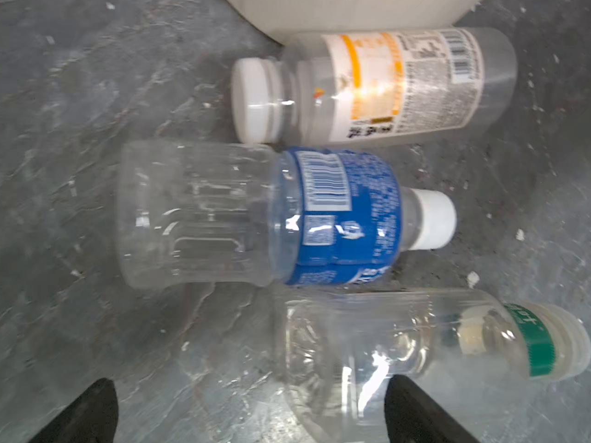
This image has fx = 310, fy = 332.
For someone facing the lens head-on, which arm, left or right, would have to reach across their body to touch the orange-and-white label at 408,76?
right
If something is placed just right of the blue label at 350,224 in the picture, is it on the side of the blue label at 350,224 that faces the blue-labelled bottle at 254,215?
no
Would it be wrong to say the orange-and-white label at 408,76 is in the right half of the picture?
no
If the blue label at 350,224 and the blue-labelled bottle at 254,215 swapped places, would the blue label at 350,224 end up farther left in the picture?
yes
